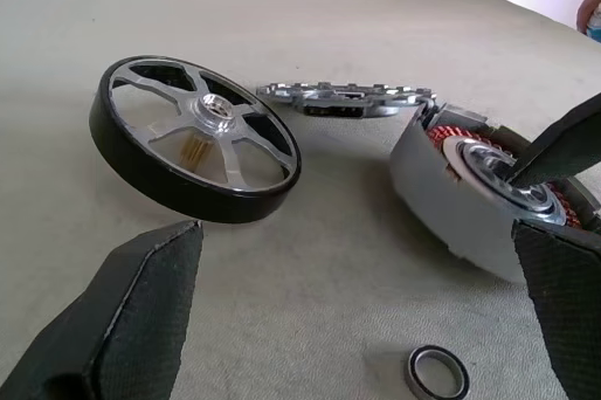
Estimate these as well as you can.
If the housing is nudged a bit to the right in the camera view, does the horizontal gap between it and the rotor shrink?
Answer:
No.
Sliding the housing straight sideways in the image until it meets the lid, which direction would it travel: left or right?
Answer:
Left.
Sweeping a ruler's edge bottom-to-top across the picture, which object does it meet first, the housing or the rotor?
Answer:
The housing.
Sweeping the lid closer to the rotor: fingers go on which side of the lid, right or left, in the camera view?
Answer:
Right.
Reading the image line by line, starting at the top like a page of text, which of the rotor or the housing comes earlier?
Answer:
The rotor.
